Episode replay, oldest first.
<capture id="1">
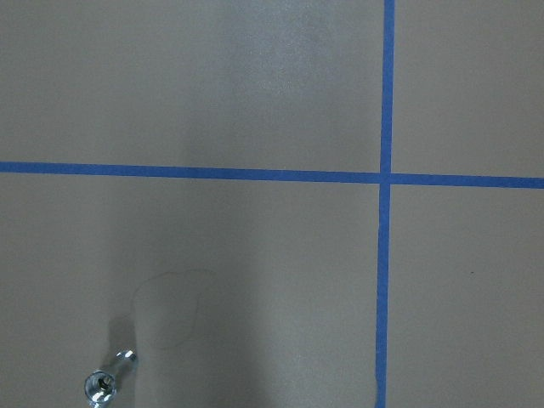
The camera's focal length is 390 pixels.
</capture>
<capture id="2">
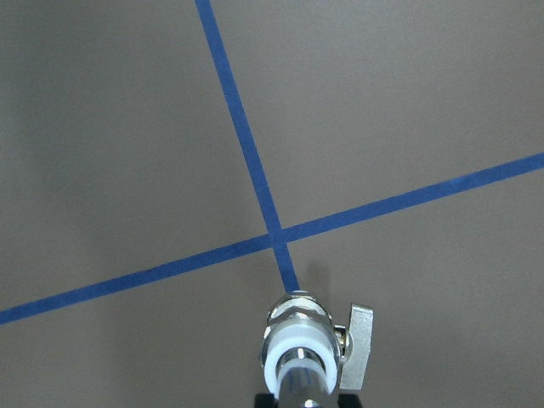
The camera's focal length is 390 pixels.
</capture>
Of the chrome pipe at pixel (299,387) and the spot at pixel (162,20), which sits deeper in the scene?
The spot at pixel (162,20) is farther.
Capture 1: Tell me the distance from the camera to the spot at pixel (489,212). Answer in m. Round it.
Close to 0.36 m.
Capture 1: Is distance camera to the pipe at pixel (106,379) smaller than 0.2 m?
Nope
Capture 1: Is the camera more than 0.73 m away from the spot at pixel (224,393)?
Nope
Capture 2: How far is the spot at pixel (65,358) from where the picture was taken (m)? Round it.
0.29 m.
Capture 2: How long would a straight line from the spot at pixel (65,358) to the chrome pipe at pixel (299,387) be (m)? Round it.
0.22 m or so.
